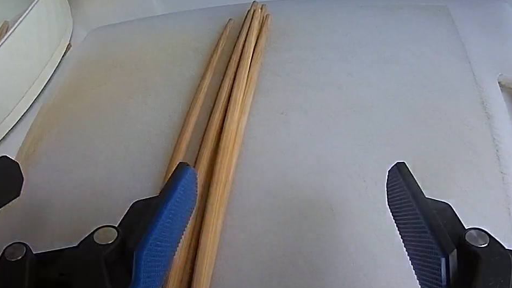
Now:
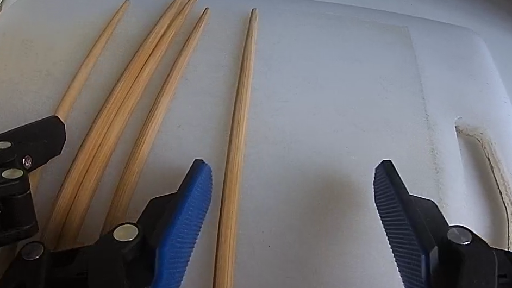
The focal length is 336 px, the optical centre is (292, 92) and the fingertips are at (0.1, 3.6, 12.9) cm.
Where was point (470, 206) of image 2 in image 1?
out of view
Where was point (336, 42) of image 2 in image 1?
[390, 28]
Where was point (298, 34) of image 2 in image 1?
[356, 27]
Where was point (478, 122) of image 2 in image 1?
out of view
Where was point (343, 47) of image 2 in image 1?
[396, 32]
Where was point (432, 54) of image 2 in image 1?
[472, 26]
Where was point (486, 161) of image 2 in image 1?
out of view
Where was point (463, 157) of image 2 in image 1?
[508, 105]
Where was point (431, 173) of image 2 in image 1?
[483, 120]
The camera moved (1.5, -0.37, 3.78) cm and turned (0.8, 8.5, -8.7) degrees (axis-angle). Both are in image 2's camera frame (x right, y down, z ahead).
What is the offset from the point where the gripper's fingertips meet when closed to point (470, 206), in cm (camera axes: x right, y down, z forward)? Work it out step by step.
In image 1: out of view, so can't triangulate
Depth: about 12.7 cm
Right of the camera: about 7.8 cm
Down from the camera: about 5.0 cm
From the fingertips = (right, down, depth) - fingertips = (7.8, 5.0, 12.7) - (0.1, 3.6, 12.9) = (7.7, 1.4, -0.2) cm
Is that point where the fingertips would close? no
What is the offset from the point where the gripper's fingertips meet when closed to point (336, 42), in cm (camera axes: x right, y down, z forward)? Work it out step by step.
In image 1: (390, 28)
Lens distortion: too large to triangulate
Depth: about 19.0 cm
Right of the camera = (x - centre x) * depth / focal length = (336 - 292) * 19.0 / 336 = 2.5 cm
Down from the camera = (y - centre y) * depth / focal length = (42 - 92) * 19.0 / 336 = -2.8 cm
From the fingertips = (right, down, depth) - fingertips = (2.5, -2.8, 19.0) - (0.1, 3.6, 12.9) = (2.4, -6.4, 6.1) cm
Is that point where the fingertips would close? no
